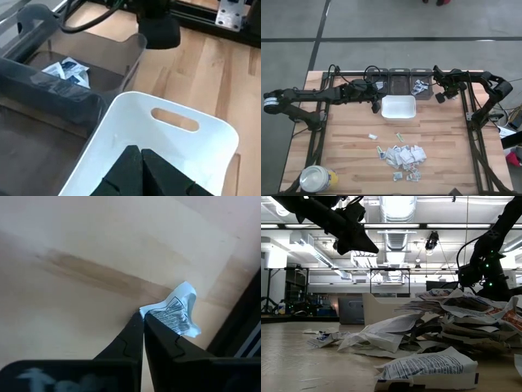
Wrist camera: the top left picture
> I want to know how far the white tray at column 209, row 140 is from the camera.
31.2 cm
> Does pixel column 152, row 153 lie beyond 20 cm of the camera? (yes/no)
no
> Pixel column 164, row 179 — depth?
7.7 cm
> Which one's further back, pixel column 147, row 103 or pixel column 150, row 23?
pixel column 150, row 23
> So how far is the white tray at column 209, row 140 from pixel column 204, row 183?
5.7 cm
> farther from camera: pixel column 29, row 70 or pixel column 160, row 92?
pixel column 160, row 92
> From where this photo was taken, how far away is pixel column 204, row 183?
32.7 cm
